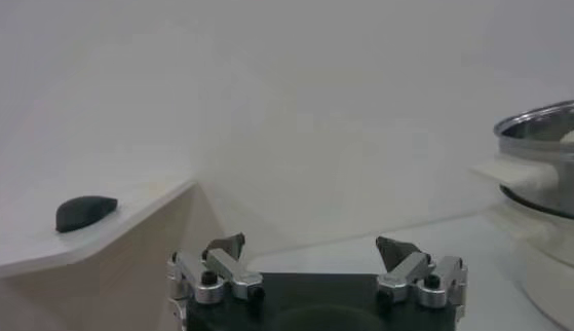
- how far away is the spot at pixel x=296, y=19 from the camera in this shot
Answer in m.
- 0.624 m
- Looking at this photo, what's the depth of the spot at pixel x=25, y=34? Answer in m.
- 0.683 m
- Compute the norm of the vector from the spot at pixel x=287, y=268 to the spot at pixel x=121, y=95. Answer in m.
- 0.486 m
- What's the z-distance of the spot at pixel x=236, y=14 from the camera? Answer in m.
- 0.635 m
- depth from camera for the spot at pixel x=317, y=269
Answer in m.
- 0.631 m
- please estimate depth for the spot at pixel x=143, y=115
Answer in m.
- 0.705 m
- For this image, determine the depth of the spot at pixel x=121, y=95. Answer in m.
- 0.698 m
